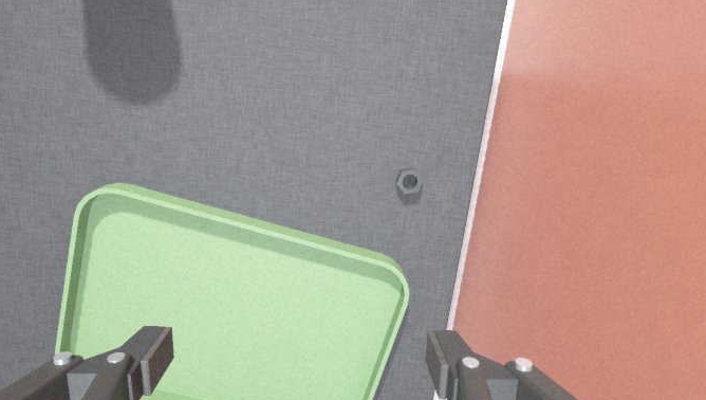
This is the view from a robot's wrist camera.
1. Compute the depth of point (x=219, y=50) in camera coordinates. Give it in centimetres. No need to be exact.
36 centimetres
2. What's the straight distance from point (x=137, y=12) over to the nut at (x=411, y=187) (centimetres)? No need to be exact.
26 centimetres
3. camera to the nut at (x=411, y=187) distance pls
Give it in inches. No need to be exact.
15 inches
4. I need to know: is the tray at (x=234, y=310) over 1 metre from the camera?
No
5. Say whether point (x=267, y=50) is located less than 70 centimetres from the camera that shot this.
Yes
